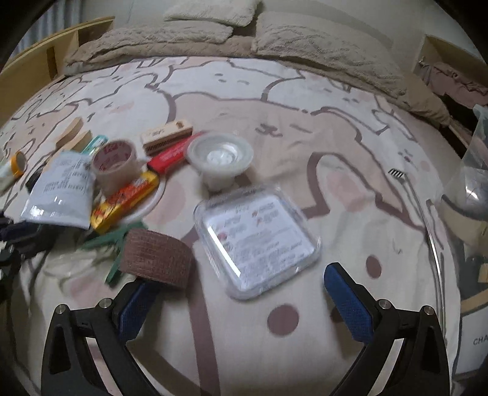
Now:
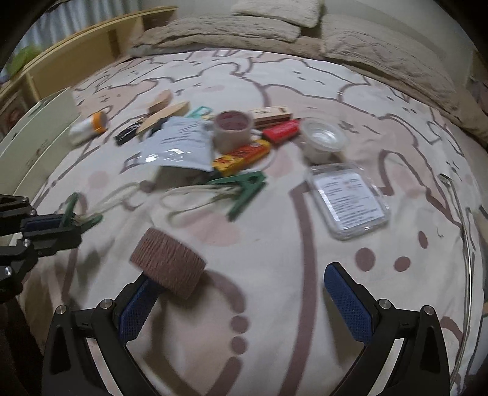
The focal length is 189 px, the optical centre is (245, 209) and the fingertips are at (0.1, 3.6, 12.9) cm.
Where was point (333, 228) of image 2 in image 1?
[233, 287]
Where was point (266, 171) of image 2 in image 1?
[146, 218]
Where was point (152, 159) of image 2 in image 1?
[35, 214]
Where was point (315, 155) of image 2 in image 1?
[212, 181]
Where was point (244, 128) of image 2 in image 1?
[124, 162]
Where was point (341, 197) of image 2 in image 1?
[245, 238]
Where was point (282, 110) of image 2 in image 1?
[180, 125]
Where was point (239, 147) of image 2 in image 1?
[123, 187]
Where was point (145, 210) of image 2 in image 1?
[44, 276]
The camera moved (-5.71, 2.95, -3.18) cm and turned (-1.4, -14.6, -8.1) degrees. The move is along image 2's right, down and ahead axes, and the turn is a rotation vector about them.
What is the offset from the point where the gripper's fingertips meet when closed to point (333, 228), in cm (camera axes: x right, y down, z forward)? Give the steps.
Match in image 1: (233, 287)
Lens distortion: too large to triangulate
Depth ≈ 14.0 cm
Right of the camera ≈ 7.1 cm
Down from the camera ≈ 1.6 cm
From the fingertips = (right, down, depth) - fingertips = (7.1, 1.6, 14.0) - (0.1, 3.6, 12.9) = (7.0, -2.0, 1.1) cm
Between the fingers? no
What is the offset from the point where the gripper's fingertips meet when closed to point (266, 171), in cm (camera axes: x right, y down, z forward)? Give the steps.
Match in image 1: (146, 218)
Lens distortion: too large to triangulate
Depth ≈ 17.8 cm
Right of the camera = (x - centre x) × depth / focal length = (266 - 245) × 17.8 / 189 = 2.0 cm
Down from the camera = (y - centre y) × depth / focal length = (171 - 209) × 17.8 / 189 = -3.6 cm
From the fingertips = (right, down, depth) - fingertips = (2.0, -3.6, 17.8) - (0.1, 3.6, 12.9) = (1.9, -7.2, 4.9) cm
Between the fingers? no
